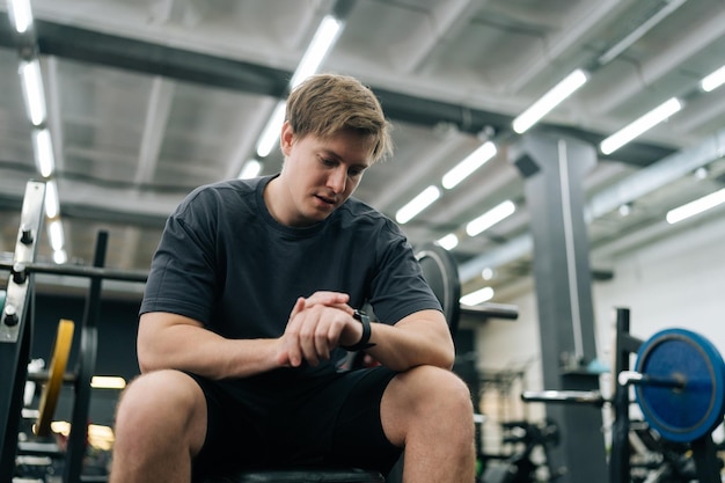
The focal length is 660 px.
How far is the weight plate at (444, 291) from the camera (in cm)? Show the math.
Opposite edges: (419, 250), (457, 328)
Actual size ≈ 19.4 cm
Apparent size = √((457 - 419)² + (328 - 250)²) = 87 px
Distance from the camera = focal length · actual size / apparent size = 660 · 19.4 / 87 = 147.2 cm
